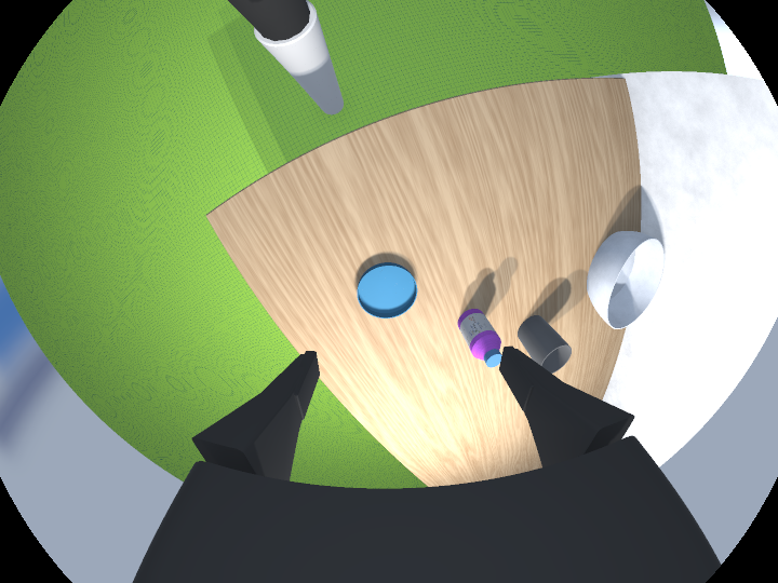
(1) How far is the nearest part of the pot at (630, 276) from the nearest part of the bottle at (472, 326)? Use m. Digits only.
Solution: 0.25
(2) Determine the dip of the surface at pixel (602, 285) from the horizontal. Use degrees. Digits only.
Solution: 85
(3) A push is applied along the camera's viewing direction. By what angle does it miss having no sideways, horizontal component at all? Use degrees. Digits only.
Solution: 30
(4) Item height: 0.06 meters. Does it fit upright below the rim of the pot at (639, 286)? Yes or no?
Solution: Yes
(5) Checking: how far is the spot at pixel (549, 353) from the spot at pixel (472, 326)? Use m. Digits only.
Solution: 0.16
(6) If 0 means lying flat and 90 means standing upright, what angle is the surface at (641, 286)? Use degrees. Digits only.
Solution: 80
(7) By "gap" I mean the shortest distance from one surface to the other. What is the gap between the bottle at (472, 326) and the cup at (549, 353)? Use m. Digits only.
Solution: 0.10
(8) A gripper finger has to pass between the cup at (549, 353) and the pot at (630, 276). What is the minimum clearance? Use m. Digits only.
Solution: 0.11
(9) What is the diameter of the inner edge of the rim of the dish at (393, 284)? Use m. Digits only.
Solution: 0.10
